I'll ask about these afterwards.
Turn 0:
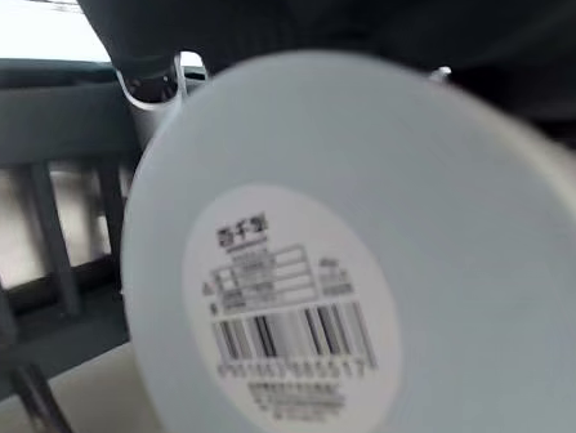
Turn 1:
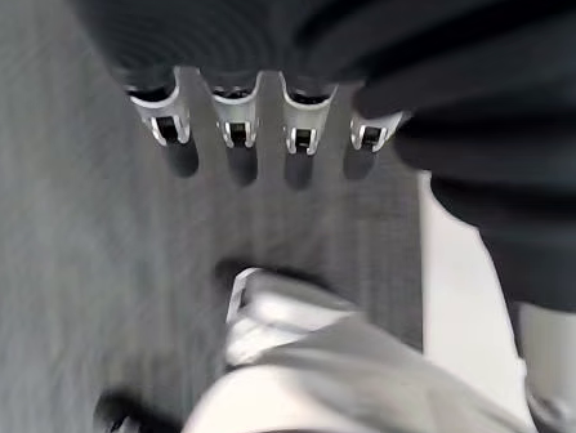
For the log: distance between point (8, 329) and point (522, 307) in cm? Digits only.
68.5

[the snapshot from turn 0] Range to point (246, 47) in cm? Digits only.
7.3

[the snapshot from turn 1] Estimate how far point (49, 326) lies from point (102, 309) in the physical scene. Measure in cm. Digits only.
7.7

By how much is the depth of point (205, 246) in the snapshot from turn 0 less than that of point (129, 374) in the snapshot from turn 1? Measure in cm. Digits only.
51.4

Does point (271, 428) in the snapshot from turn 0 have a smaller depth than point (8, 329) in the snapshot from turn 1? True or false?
true

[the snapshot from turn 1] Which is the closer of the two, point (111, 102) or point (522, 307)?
point (522, 307)

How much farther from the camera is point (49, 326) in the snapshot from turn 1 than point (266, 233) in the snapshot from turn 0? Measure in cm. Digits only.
51.9

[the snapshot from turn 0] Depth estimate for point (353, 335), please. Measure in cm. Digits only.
6.3

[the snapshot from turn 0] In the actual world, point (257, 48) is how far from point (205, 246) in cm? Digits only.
3.6

